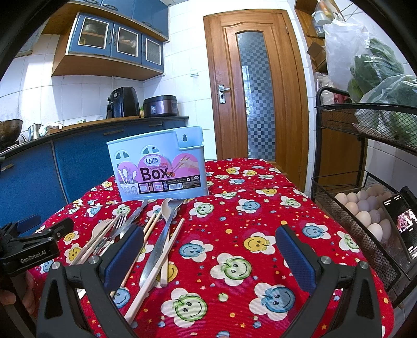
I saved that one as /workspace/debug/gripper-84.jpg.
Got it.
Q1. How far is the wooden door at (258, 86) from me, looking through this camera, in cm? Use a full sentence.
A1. The wooden door at (258, 86) lies at roughly 118 cm from the camera.

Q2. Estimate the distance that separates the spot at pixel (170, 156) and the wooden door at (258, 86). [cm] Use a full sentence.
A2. A string stretched from the spot at pixel (170, 156) to the wooden door at (258, 86) would measure 130 cm.

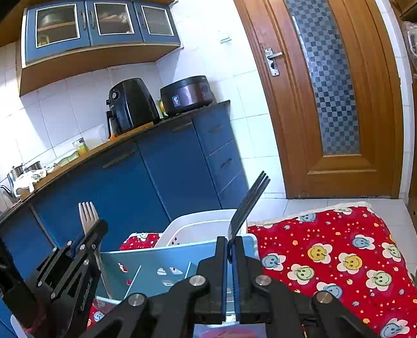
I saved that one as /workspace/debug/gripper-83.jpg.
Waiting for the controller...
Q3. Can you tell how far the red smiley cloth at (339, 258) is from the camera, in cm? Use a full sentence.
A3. The camera sees the red smiley cloth at (339, 258) at a depth of 22 cm.

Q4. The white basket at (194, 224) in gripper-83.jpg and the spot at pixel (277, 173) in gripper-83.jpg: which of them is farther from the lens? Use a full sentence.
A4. From the camera's viewpoint, the farther of the white basket at (194, 224) in gripper-83.jpg and the spot at pixel (277, 173) in gripper-83.jpg is the spot at pixel (277, 173) in gripper-83.jpg.

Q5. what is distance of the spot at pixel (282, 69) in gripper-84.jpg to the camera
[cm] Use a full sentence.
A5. Looking through the camera, the spot at pixel (282, 69) in gripper-84.jpg is about 104 cm away.

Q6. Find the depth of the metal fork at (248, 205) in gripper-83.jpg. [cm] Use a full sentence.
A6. The camera sees the metal fork at (248, 205) in gripper-83.jpg at a depth of 11 cm.

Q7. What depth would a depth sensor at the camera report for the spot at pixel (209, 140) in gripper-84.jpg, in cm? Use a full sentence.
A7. The range from the camera to the spot at pixel (209, 140) in gripper-84.jpg is 152 cm.

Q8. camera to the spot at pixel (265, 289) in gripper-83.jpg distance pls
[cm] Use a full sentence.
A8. The depth of the spot at pixel (265, 289) in gripper-83.jpg is 6 cm.

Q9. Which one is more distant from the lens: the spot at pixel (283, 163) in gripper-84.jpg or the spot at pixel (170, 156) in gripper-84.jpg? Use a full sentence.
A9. Of the spot at pixel (283, 163) in gripper-84.jpg and the spot at pixel (170, 156) in gripper-84.jpg, the more distant from the viewpoint is the spot at pixel (283, 163) in gripper-84.jpg.

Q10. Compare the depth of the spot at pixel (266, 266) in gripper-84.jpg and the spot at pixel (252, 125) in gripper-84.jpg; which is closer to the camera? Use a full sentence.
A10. Of the spot at pixel (266, 266) in gripper-84.jpg and the spot at pixel (252, 125) in gripper-84.jpg, the camera is closer to the spot at pixel (266, 266) in gripper-84.jpg.

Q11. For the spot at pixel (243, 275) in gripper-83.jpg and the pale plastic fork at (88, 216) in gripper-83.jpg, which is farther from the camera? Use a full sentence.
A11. When the spot at pixel (243, 275) in gripper-83.jpg and the pale plastic fork at (88, 216) in gripper-83.jpg are compared by camera distance, the farther is the pale plastic fork at (88, 216) in gripper-83.jpg.

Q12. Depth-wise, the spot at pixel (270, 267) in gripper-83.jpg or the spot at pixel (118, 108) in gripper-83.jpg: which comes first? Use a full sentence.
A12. Looking at the spot at pixel (270, 267) in gripper-83.jpg and the spot at pixel (118, 108) in gripper-83.jpg, the camera sits closer to the spot at pixel (270, 267) in gripper-83.jpg.

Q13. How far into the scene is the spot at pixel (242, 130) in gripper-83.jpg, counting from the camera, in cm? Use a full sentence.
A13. The spot at pixel (242, 130) in gripper-83.jpg has a depth from the camera of 137 cm.

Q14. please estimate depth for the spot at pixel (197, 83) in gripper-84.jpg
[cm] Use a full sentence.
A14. The depth of the spot at pixel (197, 83) in gripper-84.jpg is 134 cm.

